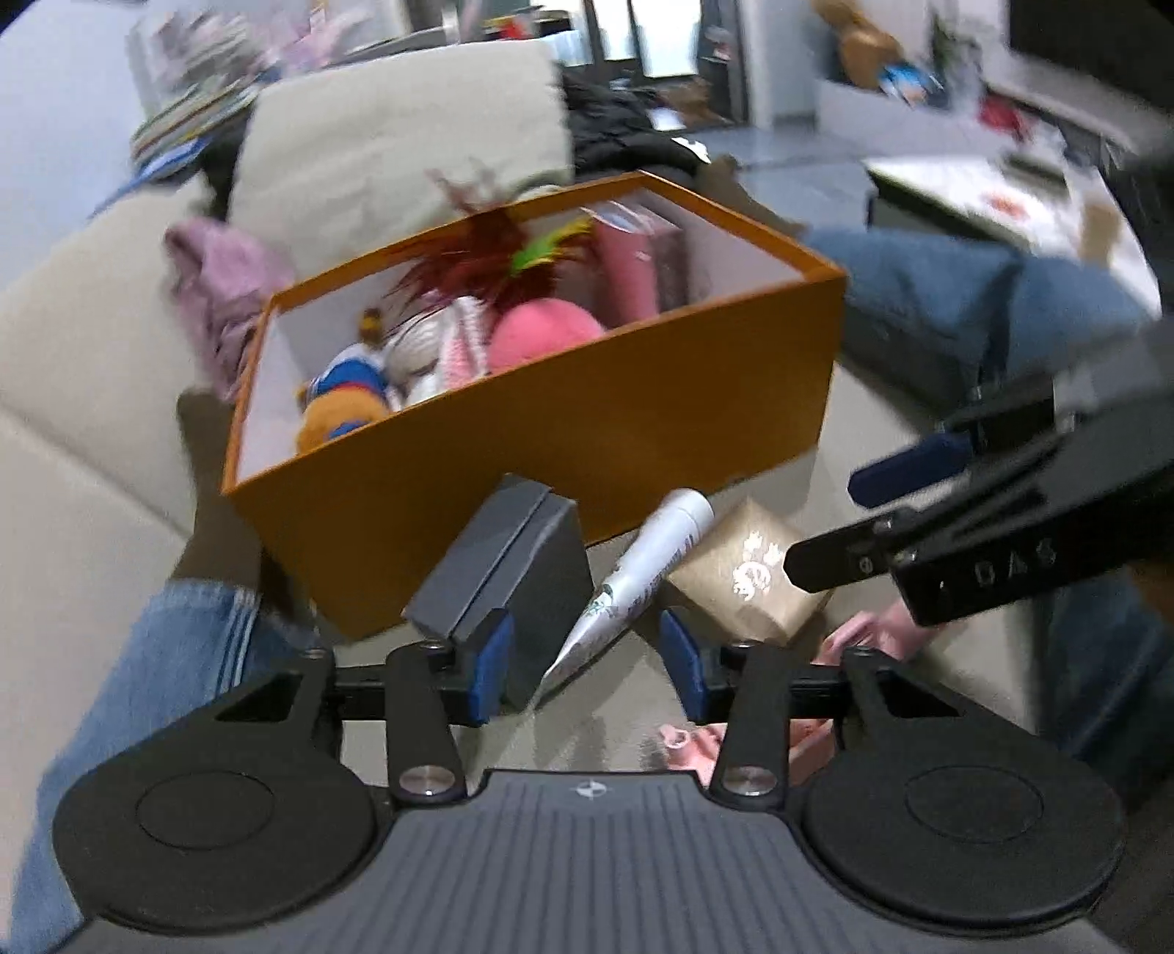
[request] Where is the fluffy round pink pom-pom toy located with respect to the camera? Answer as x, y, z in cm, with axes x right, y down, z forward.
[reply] (-2.8, -10.1, 32.3)
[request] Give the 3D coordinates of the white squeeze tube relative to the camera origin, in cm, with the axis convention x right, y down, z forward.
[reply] (4.1, 1.0, 24.4)
